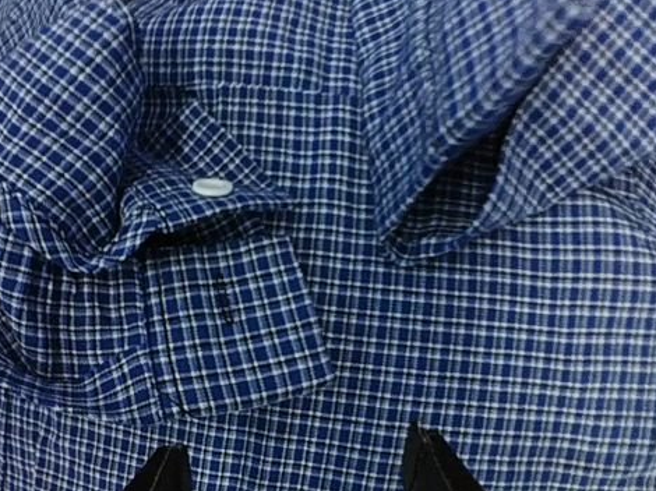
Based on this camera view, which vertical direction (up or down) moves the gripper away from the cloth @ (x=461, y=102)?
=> down
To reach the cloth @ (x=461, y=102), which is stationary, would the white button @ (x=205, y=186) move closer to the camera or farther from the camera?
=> closer
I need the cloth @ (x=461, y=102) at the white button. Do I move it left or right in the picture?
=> left
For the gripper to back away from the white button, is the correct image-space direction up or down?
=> down
